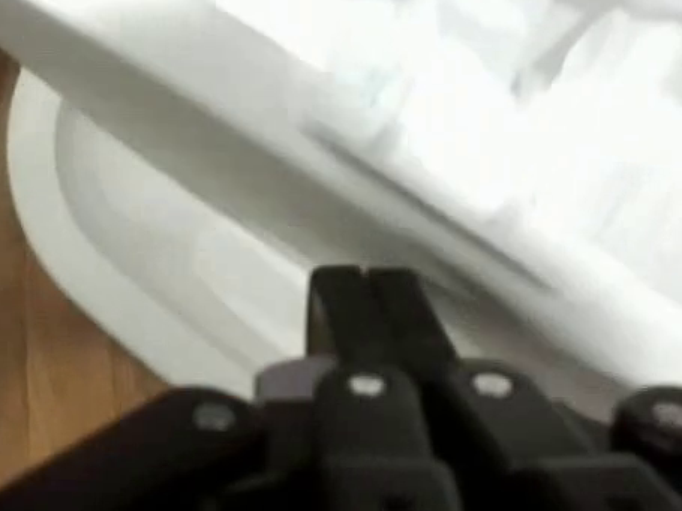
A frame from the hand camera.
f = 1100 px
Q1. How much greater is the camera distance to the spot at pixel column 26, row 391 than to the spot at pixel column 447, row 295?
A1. 869 mm

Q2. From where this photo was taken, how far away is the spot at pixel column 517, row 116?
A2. 650 mm

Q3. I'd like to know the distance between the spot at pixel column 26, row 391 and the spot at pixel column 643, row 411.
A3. 992 mm

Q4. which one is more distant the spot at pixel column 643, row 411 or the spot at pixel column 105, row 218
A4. The spot at pixel column 105, row 218

